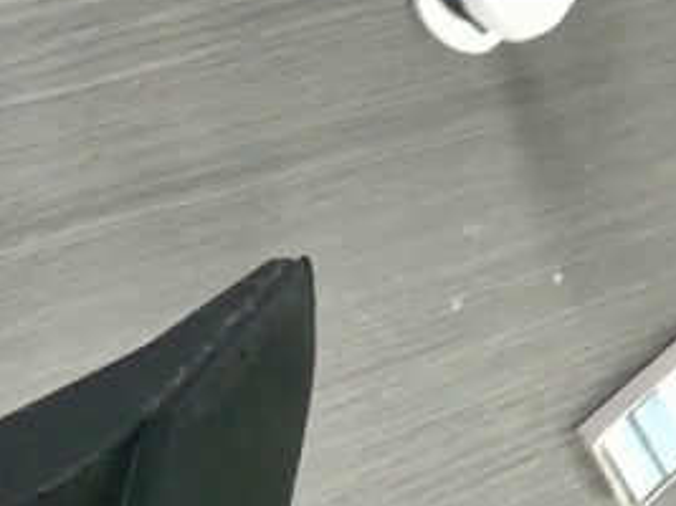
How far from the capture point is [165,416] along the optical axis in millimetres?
94

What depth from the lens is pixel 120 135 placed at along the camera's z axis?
0.298m

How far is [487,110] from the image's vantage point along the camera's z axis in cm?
32.6

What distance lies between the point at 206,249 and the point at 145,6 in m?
0.067

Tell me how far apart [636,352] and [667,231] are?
4.1cm

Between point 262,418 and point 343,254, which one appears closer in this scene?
point 262,418

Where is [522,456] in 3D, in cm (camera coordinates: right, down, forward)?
(5.8, 6.3, 34.1)

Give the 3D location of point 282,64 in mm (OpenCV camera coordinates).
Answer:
(-15, -53, 307)

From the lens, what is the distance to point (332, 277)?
1.042 ft

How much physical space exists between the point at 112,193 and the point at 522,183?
0.119 meters

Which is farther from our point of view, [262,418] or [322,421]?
[322,421]

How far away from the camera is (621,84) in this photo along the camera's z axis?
13.28 inches

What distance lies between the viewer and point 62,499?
74 mm

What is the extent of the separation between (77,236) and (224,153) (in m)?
0.043

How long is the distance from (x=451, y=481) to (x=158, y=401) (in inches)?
9.83

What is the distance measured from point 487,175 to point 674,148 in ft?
0.221

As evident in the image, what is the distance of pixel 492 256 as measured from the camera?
331 millimetres

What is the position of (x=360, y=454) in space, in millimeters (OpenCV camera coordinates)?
(8, 58, 326)

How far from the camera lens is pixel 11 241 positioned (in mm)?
294

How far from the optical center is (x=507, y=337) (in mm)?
335
